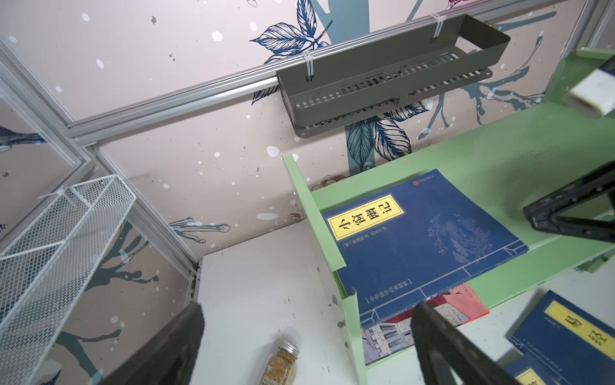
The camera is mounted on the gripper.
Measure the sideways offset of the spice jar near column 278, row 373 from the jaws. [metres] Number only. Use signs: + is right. -0.045
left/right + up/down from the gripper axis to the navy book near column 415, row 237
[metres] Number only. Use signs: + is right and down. [+0.128, +0.072]
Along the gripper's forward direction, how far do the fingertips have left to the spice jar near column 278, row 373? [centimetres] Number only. 14.2
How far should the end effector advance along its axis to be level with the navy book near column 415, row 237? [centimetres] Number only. 13.6
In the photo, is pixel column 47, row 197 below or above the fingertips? above
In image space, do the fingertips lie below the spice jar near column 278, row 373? no
